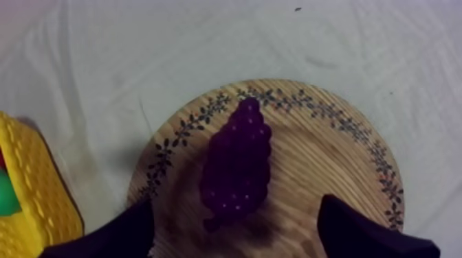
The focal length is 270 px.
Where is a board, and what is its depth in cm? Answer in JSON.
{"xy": [324, 158], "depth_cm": 28.0}
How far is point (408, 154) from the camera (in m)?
0.27
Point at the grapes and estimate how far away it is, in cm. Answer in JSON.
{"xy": [237, 161], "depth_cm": 29.0}
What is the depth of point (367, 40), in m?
0.29
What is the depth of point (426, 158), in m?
0.27
